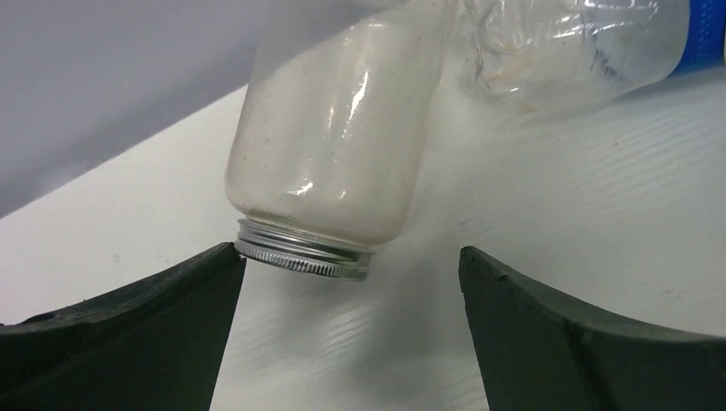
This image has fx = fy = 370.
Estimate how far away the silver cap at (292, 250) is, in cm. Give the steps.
True span ~ 4.9 cm
Opposite edges: (238, 235), (366, 271)
Span in the image = sqrt((366 - 238)**2 + (271 - 235)**2) = 133 px
Distance from the camera = focal length * true span / span in the image = 370 * 4.9 / 133 = 13.6 cm
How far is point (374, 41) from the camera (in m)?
0.132
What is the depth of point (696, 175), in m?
0.156
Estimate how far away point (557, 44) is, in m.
0.146
